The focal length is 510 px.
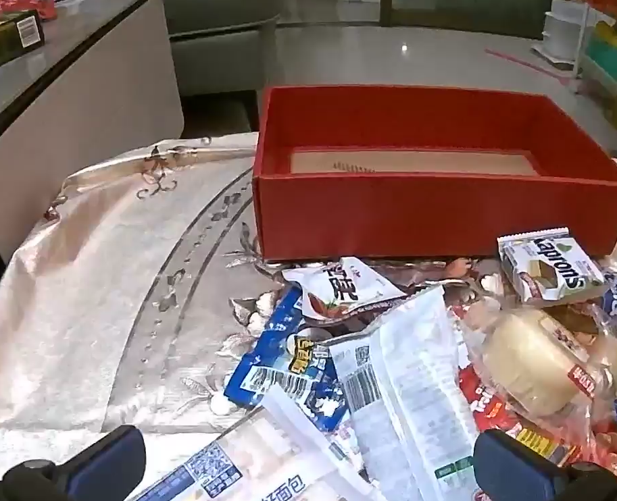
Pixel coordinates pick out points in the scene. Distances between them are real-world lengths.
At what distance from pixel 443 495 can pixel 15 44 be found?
1.836 feet

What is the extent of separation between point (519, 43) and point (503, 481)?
1.992 metres

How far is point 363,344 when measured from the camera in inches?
10.27

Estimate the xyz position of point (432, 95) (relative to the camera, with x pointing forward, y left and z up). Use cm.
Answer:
(46.4, -11.9, 15.3)

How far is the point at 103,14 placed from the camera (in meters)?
0.563

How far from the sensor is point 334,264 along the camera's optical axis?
0.338 meters

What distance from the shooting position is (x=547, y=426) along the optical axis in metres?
0.230

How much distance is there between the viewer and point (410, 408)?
0.228 meters

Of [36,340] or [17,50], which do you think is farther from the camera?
[17,50]

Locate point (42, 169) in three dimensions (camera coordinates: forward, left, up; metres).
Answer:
(0.417, 0.244, 0.082)

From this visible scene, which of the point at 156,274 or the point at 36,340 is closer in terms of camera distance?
the point at 36,340

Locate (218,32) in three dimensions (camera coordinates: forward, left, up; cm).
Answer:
(90.7, 17.2, 43.0)

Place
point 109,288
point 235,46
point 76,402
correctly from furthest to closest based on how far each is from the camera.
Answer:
point 235,46, point 109,288, point 76,402

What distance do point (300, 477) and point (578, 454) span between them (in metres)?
0.155

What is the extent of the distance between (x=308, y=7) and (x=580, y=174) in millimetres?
1991

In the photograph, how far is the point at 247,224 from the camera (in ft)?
1.316

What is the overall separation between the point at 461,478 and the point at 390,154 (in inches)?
13.49

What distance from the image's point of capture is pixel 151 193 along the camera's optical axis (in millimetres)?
443

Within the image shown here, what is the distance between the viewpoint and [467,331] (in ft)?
0.995

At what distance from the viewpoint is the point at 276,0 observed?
90.7cm

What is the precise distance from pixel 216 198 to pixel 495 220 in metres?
0.231

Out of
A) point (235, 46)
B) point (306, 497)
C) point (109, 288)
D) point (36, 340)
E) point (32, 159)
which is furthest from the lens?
point (235, 46)

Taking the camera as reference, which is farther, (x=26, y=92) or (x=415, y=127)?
(x=415, y=127)
